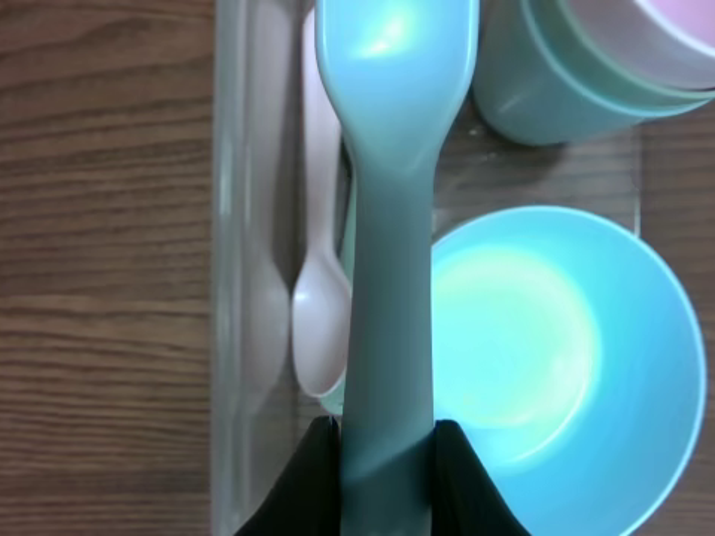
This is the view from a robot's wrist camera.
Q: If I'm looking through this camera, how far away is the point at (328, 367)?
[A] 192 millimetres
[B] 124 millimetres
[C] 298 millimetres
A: [A] 192 millimetres
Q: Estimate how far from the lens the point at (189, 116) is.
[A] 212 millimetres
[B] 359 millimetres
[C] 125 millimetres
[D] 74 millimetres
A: [A] 212 millimetres
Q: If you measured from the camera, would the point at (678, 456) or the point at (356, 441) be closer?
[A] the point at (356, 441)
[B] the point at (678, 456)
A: [A] the point at (356, 441)
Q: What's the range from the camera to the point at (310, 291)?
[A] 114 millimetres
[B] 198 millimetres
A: [B] 198 millimetres
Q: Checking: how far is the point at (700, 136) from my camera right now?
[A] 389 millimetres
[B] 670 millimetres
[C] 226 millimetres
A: [C] 226 millimetres
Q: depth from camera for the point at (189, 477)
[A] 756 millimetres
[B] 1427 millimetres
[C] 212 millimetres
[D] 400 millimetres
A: [C] 212 millimetres
